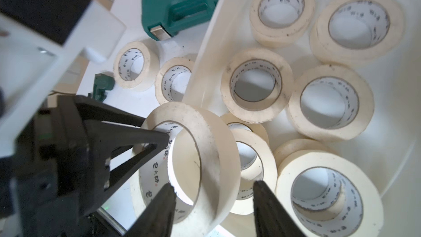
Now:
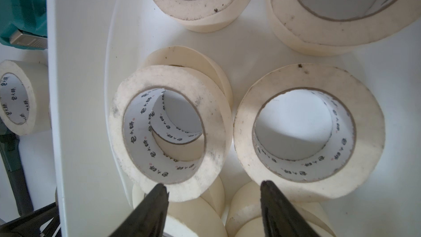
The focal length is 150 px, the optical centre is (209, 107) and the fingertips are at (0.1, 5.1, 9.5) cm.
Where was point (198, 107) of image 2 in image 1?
[280, 70]
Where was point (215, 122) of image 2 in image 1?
[289, 77]
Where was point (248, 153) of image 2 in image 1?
[296, 109]
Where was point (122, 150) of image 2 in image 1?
[227, 90]
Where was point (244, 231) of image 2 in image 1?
[288, 159]
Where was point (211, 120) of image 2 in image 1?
[287, 77]
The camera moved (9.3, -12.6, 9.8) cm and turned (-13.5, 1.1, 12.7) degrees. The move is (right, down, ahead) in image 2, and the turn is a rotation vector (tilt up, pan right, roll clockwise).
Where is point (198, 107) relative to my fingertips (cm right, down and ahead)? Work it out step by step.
Same point in image 1: (280, 70)
Lens distortion: small
With the camera's turn undone = (280, 70) rotated by (13.5, -1.1, -12.7) degrees = (269, 14)
Shift in y = 14 − 107 = -93 px
Pixels from centre = 14 − 107 = -93 px
Depth = (focal length × move down − pixels from centre × move ahead) ÷ shift = (150 × (-12.6) − (-93) × 9.8) ÷ (-93) = (-1890 − (-911.4)) ÷ (-93) = -978.6 ÷ (-93) = 10.5 cm
Right of the camera = (x − centre x) × depth ÷ focal length = (198 − 209) × 10.5 ÷ 150 = -0.8 cm
Down from the camera = (y − centre y) × depth ÷ focal length = (107 − 107) × 10.5 ÷ 150 = 0.0 cm
Offset = (right, down, depth) − fingertips = (-0.8, 0.0, 10.5) − (0.1, 5.1, 9.5) = (-0.9, -5.1, 1.0) cm
If I closed now, would that point be between the fingertips? no
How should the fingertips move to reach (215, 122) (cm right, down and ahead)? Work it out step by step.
Same point in image 1: (289, 77)
Lens distortion: small
With the camera's turn undone = (289, 77) rotated by (13.5, -1.1, -12.7) degrees = (279, 20)
Shift in y = 20 − 122 = -102 px
Pixels from centre = 20 − 107 = -87 px
Depth = (focal length × move down − pixels from centre × move ahead) ÷ shift = (150 × (-12.6) − (-87) × 9.8) ÷ (-102) = (-1890 − (-852.6)) ÷ (-102) = -1037.4 ÷ (-102) = 10.2 cm
Right of the camera = (x − centre x) × depth ÷ focal length = (215 − 209) × 10.2 ÷ 150 = 0.4 cm
Down from the camera = (y − centre y) × depth ÷ focal length = (122 − 107) × 10.2 ÷ 150 = 1.0 cm
Offset = (right, down, depth) − fingertips = (0.4, 1.0, 10.2) − (0.1, 5.1, 9.5) = (0.3, -4.1, 0.7) cm
If I closed now, would that point be between the fingertips? no
